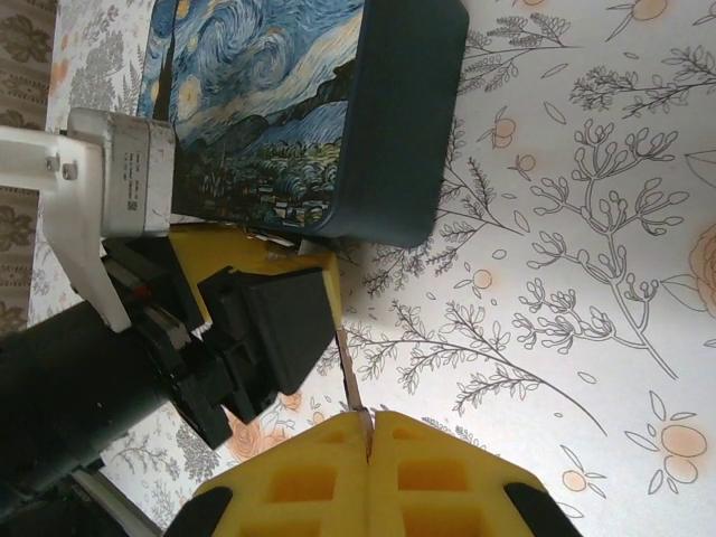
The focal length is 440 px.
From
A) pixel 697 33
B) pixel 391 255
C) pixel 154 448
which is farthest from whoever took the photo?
pixel 154 448

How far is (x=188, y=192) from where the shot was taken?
21.6cm

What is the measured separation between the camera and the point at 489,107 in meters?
0.204

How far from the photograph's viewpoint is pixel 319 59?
0.544ft

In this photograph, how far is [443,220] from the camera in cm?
21.6

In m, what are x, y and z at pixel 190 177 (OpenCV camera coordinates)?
(-0.085, -0.045, 0.216)

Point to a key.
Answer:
[349, 375]

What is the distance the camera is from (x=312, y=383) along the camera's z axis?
0.265m

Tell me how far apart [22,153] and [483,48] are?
196 mm

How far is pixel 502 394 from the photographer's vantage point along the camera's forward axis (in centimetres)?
19.3

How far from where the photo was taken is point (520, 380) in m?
0.188

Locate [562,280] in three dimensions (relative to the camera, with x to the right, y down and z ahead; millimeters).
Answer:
(83, 5, 180)

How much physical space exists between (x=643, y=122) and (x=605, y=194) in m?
0.029

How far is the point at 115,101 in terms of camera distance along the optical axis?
1.533 ft

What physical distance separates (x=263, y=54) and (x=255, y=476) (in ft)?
0.575

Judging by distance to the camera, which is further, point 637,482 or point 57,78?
point 57,78

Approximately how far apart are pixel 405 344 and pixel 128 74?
1.390ft
